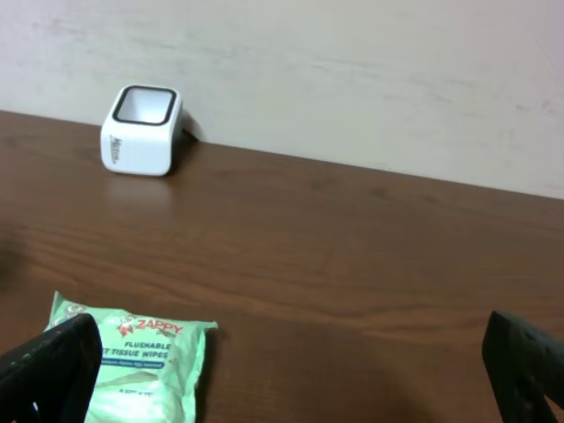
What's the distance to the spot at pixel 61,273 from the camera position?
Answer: Estimated at 0.333 meters.
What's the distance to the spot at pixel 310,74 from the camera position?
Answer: Estimated at 0.550 meters.
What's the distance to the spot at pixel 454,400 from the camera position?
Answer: Estimated at 0.267 meters.
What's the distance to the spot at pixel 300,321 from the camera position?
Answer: Estimated at 0.316 meters.
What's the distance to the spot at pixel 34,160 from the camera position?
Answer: Estimated at 0.500 meters.
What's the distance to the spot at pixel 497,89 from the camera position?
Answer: Estimated at 0.534 meters.
